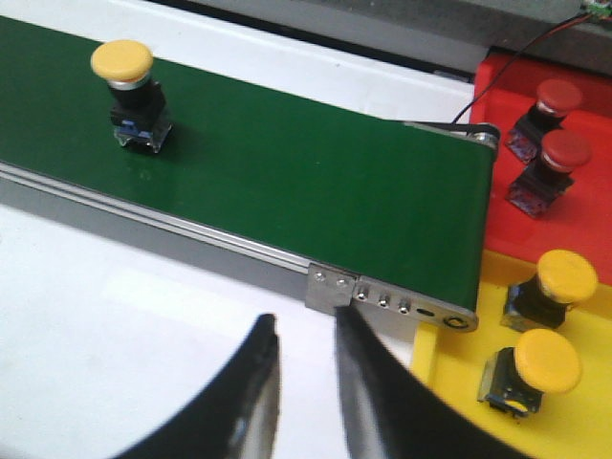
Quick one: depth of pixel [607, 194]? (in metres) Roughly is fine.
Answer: 0.44
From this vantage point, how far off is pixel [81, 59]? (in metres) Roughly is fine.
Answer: 0.41
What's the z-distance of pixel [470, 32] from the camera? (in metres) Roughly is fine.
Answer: 0.48
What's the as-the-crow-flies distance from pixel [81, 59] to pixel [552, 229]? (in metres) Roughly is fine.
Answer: 0.43
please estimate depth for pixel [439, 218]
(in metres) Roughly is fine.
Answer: 0.34
